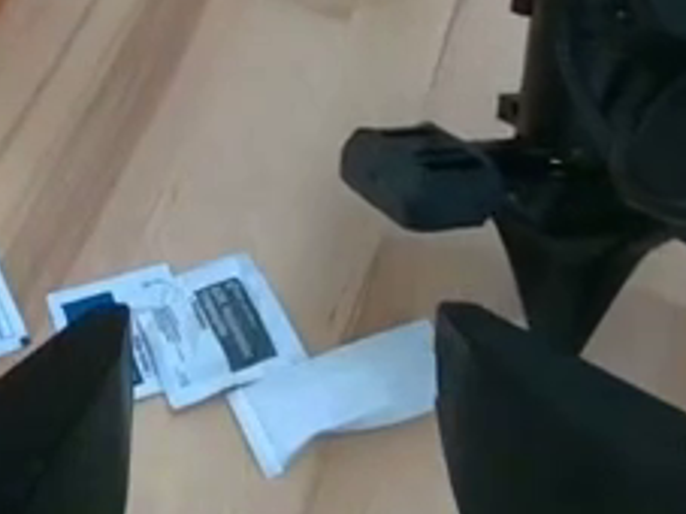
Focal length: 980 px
By my estimate, the point at (482, 264) is 425 mm from the camera.
Along the camera's viewing axis, the point at (137, 325) is 370 mm out.
Out of the point at (657, 149) and the point at (472, 318), closest to the camera is the point at (472, 318).
